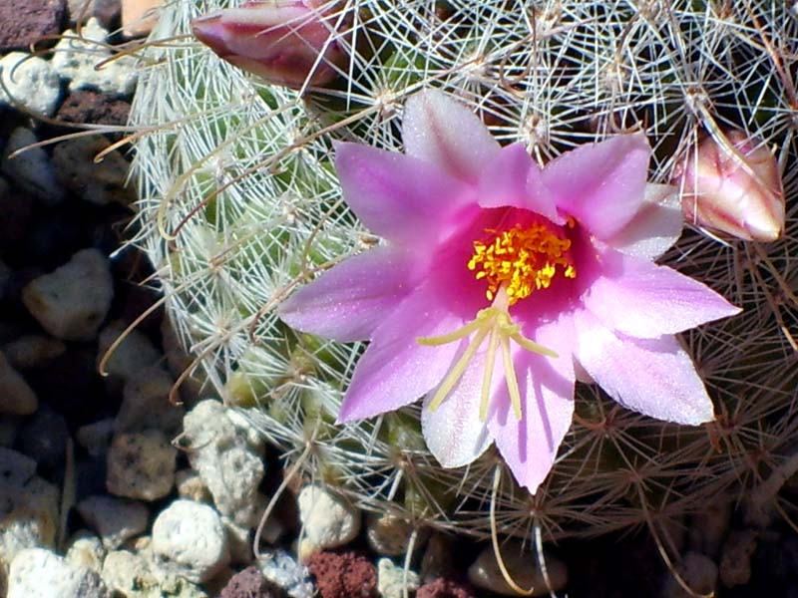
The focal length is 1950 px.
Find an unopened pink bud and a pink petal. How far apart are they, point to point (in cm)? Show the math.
Unopened pink bud: pixel (733, 188), depth: about 16.0 cm
Pink petal: pixel (538, 407), depth: about 15.9 cm
Offset across the image: about 2.4 cm
Depth offset = 16.0 - 15.9 = 0.1 cm
Distance = sqrt(offset across the image^2 + depth offset^2) = sqrt(2.4^2 + 0.1^2) = 2.4 cm
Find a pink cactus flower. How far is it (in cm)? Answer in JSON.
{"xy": [507, 286], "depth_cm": 16.2}
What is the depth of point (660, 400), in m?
0.155
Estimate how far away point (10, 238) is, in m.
0.231
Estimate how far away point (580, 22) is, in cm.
16.2
